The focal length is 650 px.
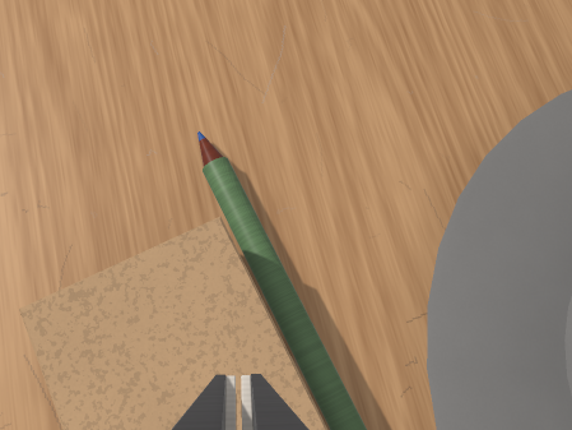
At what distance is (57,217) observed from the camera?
0.768 feet

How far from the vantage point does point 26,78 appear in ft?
0.82

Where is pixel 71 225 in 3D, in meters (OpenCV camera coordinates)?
(-0.079, 0.004, 0.234)

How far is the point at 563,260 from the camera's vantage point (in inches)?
9.37

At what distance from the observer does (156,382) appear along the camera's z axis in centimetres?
18.5

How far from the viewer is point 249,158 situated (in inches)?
9.76

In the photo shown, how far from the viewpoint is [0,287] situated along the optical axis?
224 mm

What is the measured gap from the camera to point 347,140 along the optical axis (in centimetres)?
25.4

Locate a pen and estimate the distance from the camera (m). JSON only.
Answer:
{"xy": [293, 320], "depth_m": 0.219}

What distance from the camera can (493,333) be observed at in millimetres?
223

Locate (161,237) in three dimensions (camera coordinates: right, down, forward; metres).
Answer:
(-0.046, 0.008, 0.235)

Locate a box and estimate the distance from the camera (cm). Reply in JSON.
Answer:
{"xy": [158, 351], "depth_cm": 18.8}
